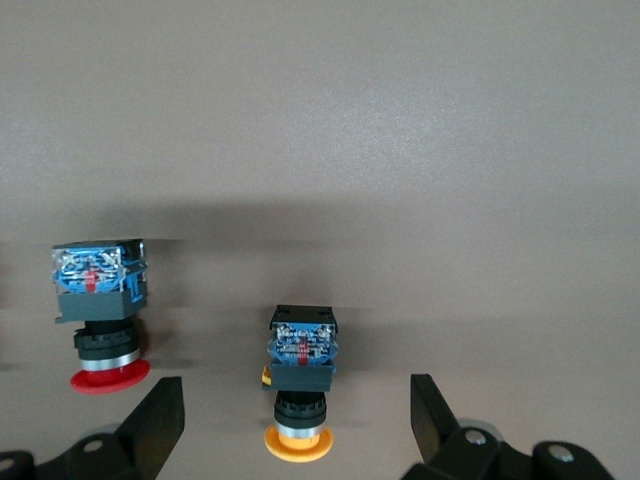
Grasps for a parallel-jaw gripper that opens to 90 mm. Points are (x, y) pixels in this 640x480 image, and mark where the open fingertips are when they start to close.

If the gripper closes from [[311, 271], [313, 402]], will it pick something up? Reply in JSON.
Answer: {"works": true}

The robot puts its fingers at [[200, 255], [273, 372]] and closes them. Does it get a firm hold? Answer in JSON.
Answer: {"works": false, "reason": "finger_hits_object"}

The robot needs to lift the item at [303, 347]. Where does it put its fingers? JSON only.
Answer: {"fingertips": [[253, 340], [354, 340]]}

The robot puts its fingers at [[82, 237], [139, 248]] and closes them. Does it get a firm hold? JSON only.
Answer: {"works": false, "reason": "finger_hits_object"}

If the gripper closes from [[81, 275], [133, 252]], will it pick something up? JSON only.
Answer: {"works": false, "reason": "too_narrow"}

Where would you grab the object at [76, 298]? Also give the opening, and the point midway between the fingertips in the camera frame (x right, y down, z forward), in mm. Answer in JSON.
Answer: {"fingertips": [[47, 305], [158, 228]], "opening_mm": 81, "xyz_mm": [-124, 15, 217]}

